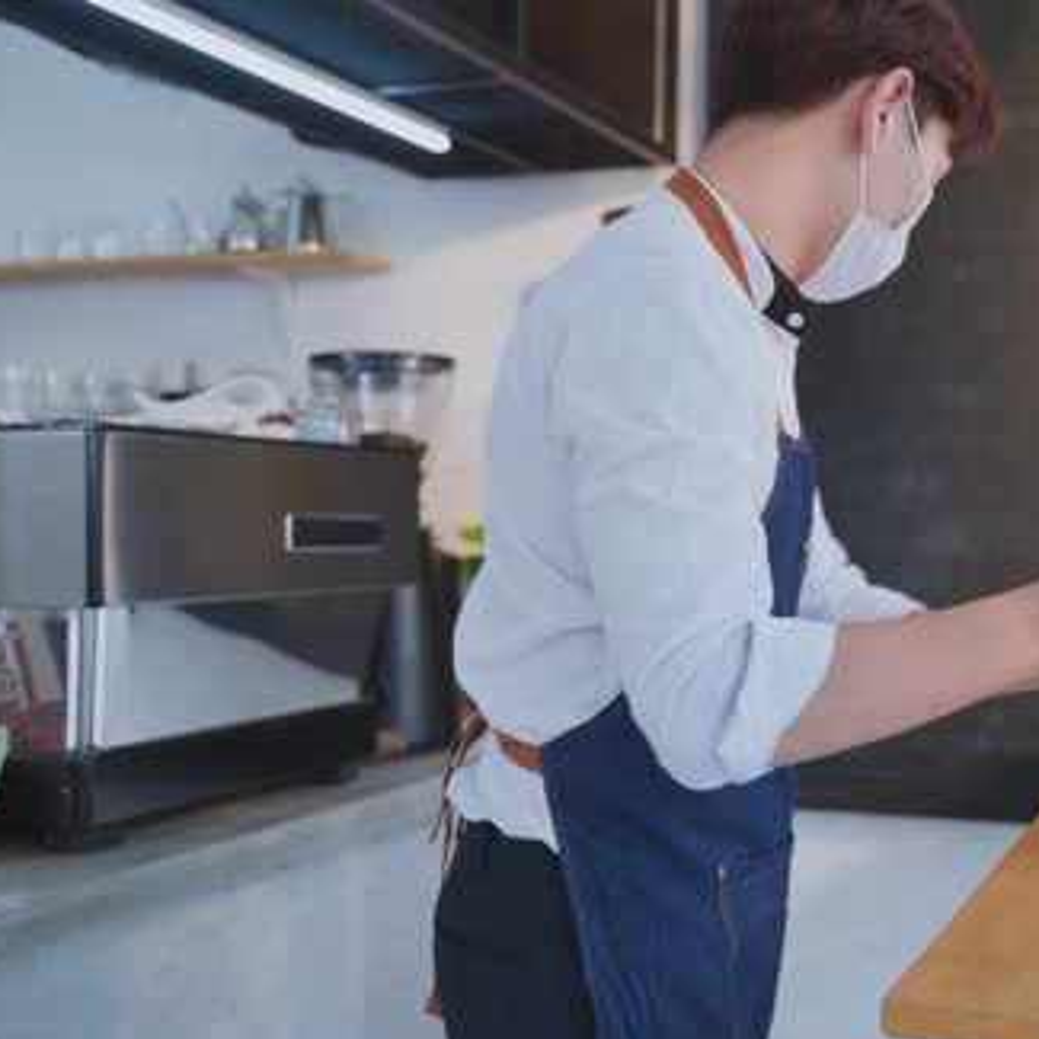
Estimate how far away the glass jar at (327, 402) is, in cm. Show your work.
Edges: (328, 352), (328, 441)
Physical size ≈ 11.7 cm
Apparent size = 441 - 352 = 89 px
Focal length ≈ 1580 px
Depth = focal length × physical size / apparent size = 1580 × 11.7 / 89 = 207.7 cm
